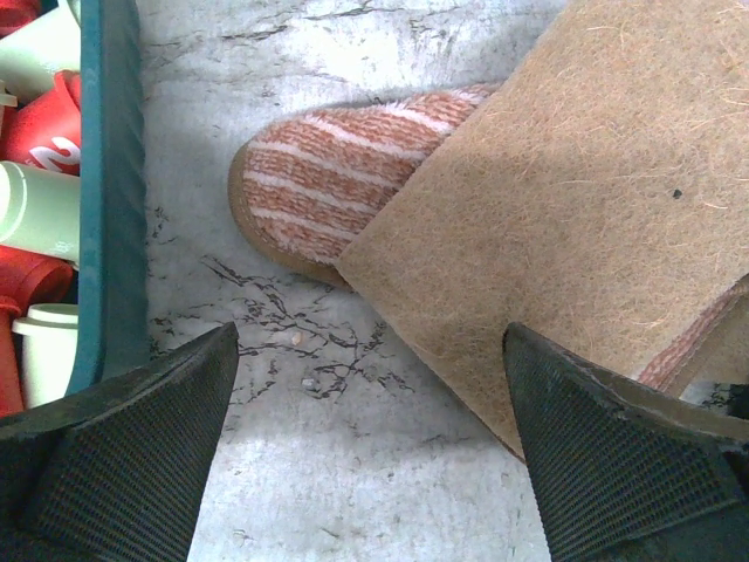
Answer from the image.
1. Estimate the distance from the fingertips to the dark teal storage basket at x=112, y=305.
Options: 2 centimetres | 7 centimetres | 13 centimetres | 4 centimetres
7 centimetres
